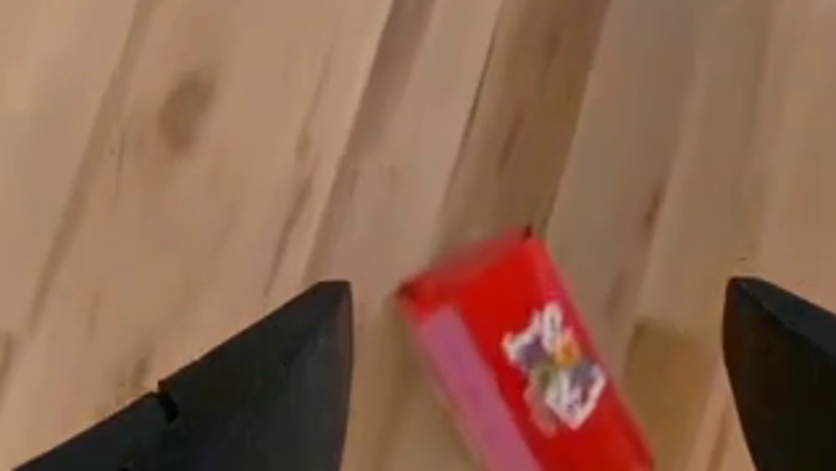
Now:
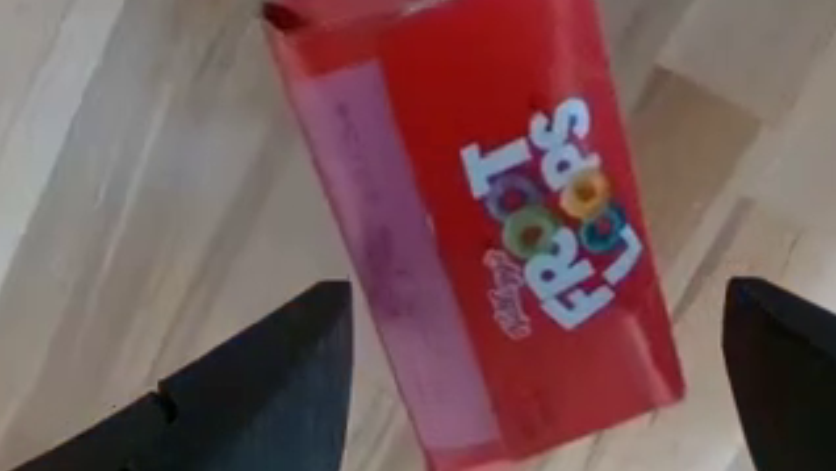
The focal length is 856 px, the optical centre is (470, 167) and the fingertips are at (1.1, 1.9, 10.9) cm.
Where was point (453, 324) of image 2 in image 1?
[515, 434]
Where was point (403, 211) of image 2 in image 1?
[478, 375]
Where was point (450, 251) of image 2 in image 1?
[506, 392]
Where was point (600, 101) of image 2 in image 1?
[565, 303]
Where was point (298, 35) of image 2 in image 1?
[413, 299]
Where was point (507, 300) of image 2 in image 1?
[539, 415]
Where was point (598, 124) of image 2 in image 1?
[566, 316]
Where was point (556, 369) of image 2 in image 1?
[574, 452]
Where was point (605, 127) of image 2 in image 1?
[571, 317]
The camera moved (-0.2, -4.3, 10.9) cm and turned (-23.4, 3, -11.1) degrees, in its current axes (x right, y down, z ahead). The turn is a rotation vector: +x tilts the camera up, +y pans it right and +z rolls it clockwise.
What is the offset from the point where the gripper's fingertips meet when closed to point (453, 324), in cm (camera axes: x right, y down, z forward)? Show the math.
Same point in image 1: (515, 434)
Lens distortion: small
Corrected for the turn = (515, 434) rotated by (23.4, -3, 11.1) degrees = (452, 77)
Disparity in y = 77 - 324 = -247 px
Pixels from centre = 77 - 167 = -90 px
Depth = (focal length × move down - pixels from centre × move ahead) / disparity = (856 × (-4.3) - (-90) × 10.9) / (-247) = (-3680.8 - (-981)) / (-247) = -2699.8 / (-247) = 10.9 cm
Right of the camera = (x - centre x) × depth / focal length = (453 - 470) × 10.9 / 856 = -0.2 cm
Down from the camera = (y - centre y) × depth / focal length = (324 - 167) × 10.9 / 856 = 2.0 cm
Offset = (right, down, depth) - fingertips = (-0.2, 2.0, 10.9) - (1.1, 1.9, 10.9) = (-1.3, 0.1, 0.0) cm
Would the fingertips close on that exact spot? yes
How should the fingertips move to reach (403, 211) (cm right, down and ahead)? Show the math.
Same point in image 1: (478, 375)
Lens distortion: small
Corrected for the turn = (478, 375) rotated by (23.4, -3, 11.1) degrees = (427, 15)
Disparity in y = 15 - 211 = -196 px
Pixels from centre = 15 - 167 = -152 px
Depth = (focal length × move down - pixels from centre × move ahead) / disparity = (856 × (-4.3) - (-152) × 10.9) / (-196) = (-3680.8 - (-1656.8)) / (-196) = -2024 / (-196) = 10.3 cm
Right of the camera = (x - centre x) × depth / focal length = (403 - 470) × 10.3 / 856 = -0.8 cm
Down from the camera = (y - centre y) × depth / focal length = (211 - 167) × 10.3 / 856 = 0.5 cm
Offset = (right, down, depth) - fingertips = (-0.8, 0.5, 10.3) - (1.1, 1.9, 10.9) = (-1.9, -1.4, -0.6) cm
Would the fingertips close on that exact spot? maybe
